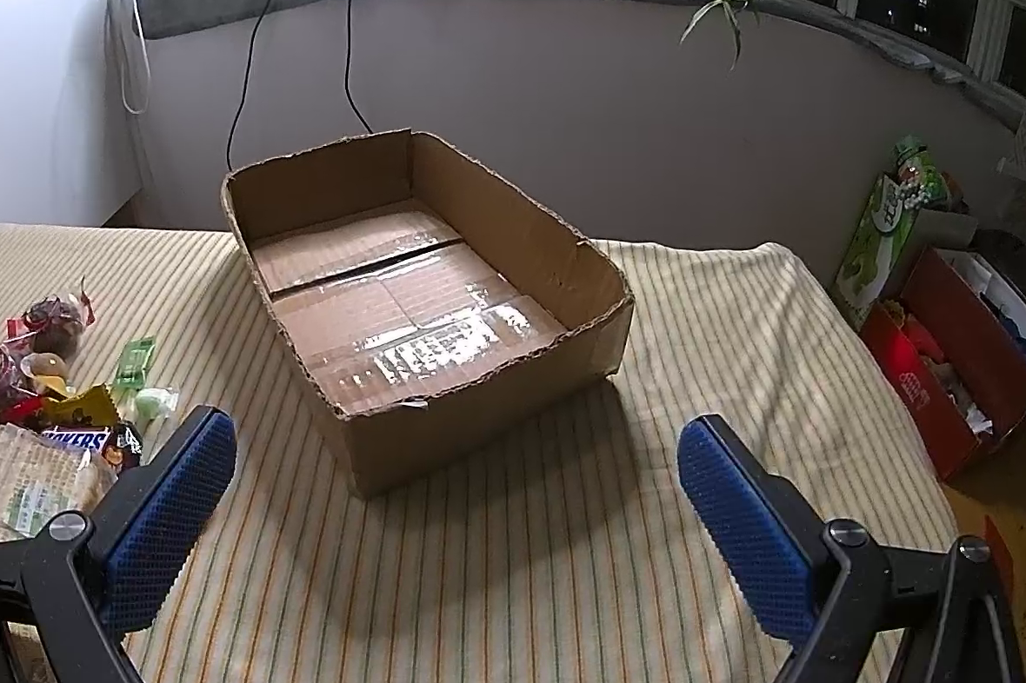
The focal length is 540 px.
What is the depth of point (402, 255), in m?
0.386
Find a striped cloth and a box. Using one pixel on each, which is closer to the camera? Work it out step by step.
Striped cloth: at (515, 646), depth ≈ 17.3 cm
Box: at (432, 304), depth ≈ 34.4 cm
Comparison: 17.3 < 34.4
Closer to the camera: striped cloth
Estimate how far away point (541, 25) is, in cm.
59.6
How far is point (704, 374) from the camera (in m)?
0.298
